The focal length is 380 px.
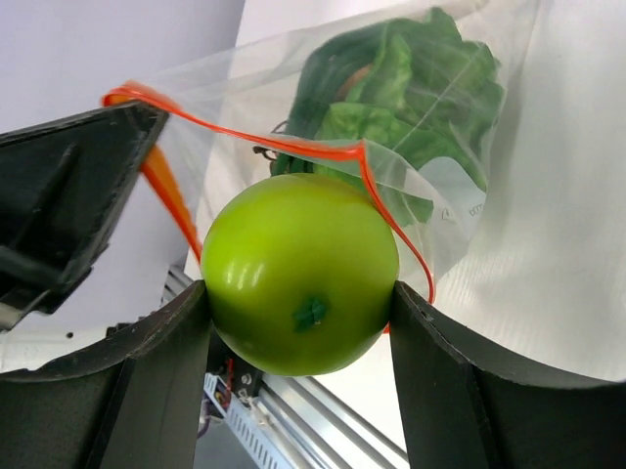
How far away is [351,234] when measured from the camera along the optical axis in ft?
0.402

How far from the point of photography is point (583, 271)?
0.220m

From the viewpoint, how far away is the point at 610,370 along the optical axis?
0.203 meters

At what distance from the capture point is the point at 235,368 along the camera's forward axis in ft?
1.614

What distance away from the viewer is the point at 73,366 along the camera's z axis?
70 mm

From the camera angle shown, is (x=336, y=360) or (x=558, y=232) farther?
(x=558, y=232)

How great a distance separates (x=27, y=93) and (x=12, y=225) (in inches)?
23.38

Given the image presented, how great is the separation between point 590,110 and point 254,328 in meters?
0.241

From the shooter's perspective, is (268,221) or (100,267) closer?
(268,221)

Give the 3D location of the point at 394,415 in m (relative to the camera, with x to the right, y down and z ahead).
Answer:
(0.066, 0.144, 0.307)

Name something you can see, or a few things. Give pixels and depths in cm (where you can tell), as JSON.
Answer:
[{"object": "lime-green fruit", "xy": [301, 274], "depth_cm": 11.6}, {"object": "green lettuce", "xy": [401, 98]}]

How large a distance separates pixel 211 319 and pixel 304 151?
69 mm

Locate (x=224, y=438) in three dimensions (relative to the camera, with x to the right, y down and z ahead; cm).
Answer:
(-11.8, 26.7, 50.6)

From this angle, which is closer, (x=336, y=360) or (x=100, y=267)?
(x=336, y=360)

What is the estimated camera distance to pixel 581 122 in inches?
9.15

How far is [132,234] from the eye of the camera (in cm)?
72.3

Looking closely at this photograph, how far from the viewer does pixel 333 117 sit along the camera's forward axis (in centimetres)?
18.2

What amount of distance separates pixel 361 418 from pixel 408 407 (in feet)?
0.804
